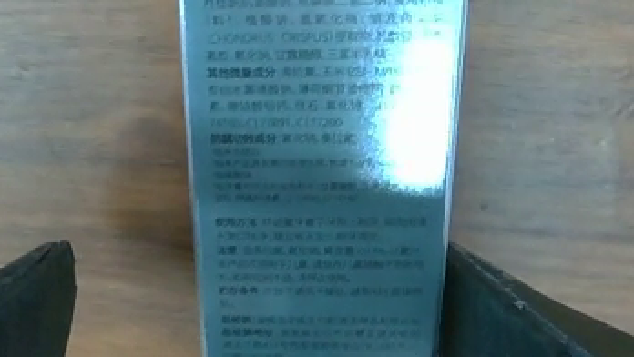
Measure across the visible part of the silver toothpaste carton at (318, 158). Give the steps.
True size ≈ 4.3 cm
Opposite edges: (190, 158), (454, 158)
Size in the image = 454 - 190 = 264 px
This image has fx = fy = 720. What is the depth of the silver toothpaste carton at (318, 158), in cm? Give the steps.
Distance from the camera = focal length · true size / size in the image = 720 · 4.3 / 264 = 11.7 cm
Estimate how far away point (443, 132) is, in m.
0.113
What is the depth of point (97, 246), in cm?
16.9
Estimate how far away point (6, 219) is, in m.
0.168
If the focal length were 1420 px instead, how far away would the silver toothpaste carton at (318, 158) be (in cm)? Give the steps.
Distance from the camera = focal length · true size / size in the image = 1420 · 4.3 / 264 = 23.1 cm
